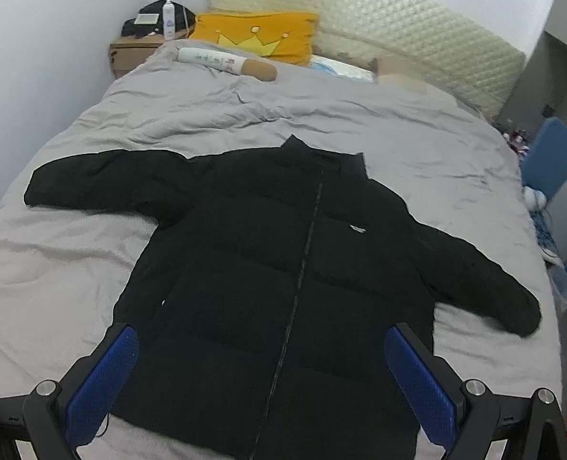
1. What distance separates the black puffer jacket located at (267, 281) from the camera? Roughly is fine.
approximately 51cm
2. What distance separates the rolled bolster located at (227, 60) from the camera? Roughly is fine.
approximately 101cm
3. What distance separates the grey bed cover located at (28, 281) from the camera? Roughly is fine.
approximately 43cm
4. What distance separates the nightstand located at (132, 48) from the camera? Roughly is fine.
approximately 119cm
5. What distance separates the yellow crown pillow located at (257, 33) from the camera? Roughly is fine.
approximately 120cm
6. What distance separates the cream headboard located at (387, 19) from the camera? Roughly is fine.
approximately 113cm
